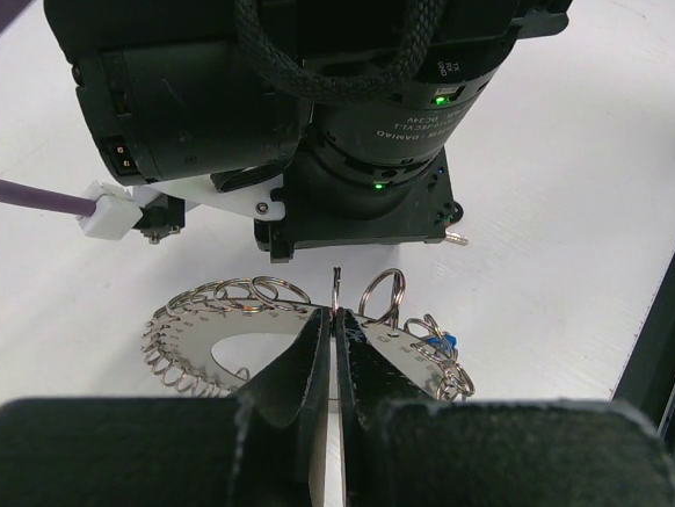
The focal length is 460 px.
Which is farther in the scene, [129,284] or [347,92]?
[129,284]

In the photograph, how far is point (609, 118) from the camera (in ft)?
1.277

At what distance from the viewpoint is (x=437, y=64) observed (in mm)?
119

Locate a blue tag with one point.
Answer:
(451, 341)

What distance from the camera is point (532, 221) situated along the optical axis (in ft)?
1.097

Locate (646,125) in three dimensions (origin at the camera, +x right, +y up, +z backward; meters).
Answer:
(0.263, 0.108, -0.386)

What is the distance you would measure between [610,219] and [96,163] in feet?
1.286

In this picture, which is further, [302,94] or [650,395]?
[650,395]

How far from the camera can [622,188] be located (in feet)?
1.153

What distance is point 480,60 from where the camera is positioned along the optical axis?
12.1 cm

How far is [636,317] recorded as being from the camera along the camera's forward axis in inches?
11.76

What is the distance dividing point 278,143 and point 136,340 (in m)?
0.206

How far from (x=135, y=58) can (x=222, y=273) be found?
211 millimetres

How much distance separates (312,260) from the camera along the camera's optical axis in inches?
12.33

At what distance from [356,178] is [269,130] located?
0.173 ft

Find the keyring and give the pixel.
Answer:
(197,347)

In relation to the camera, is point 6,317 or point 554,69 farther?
point 554,69

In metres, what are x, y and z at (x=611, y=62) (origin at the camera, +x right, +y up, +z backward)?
(0.257, 0.179, -0.426)

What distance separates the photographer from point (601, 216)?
1.110ft
